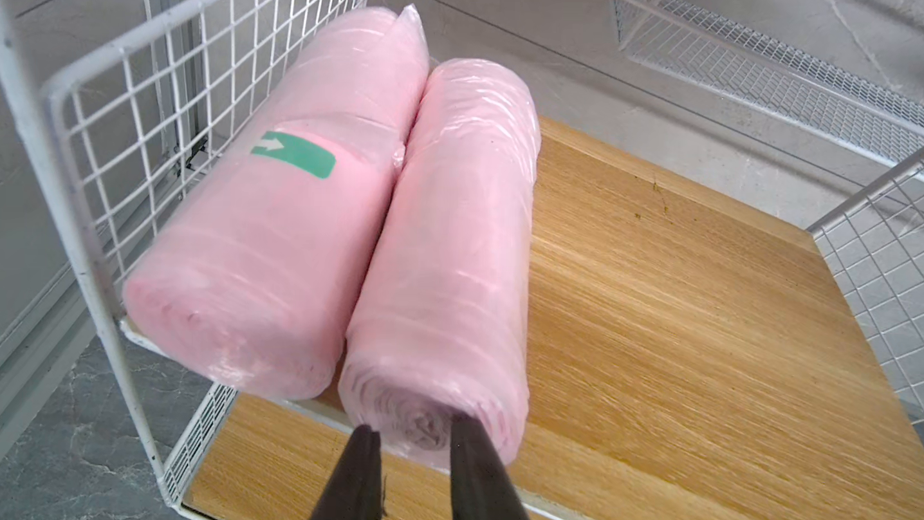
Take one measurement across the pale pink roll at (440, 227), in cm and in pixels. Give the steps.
True size ≈ 12.8 cm
Edges: (430, 465), (448, 62)
Size in pixels = √((448 - 430)² + (465 - 62)²) = 403 px
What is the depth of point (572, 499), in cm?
12.4
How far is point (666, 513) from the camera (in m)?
0.129
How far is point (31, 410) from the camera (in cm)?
29.8
